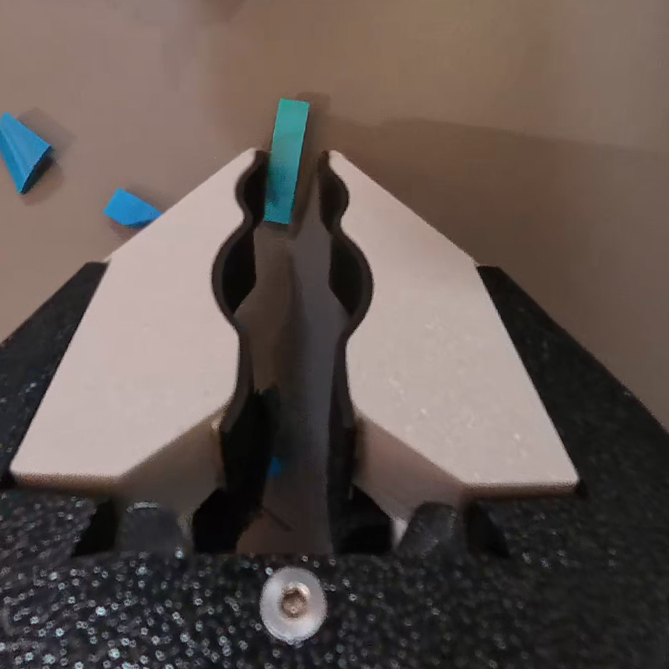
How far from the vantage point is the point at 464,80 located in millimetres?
150

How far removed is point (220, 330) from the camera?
0.083m

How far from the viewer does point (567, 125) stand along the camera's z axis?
6.02 inches

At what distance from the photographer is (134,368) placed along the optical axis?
7.7cm

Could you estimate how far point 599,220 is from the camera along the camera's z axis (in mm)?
156

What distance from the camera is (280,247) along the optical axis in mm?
150

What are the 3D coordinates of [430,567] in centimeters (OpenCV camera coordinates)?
(0.8, 2.0, 5.9)

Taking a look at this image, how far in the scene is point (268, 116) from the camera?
0.480 feet

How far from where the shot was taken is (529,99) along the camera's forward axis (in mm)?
152

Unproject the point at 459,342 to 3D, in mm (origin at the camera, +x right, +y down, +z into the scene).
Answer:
(18, 0, 85)

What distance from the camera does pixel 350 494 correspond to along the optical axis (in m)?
0.155
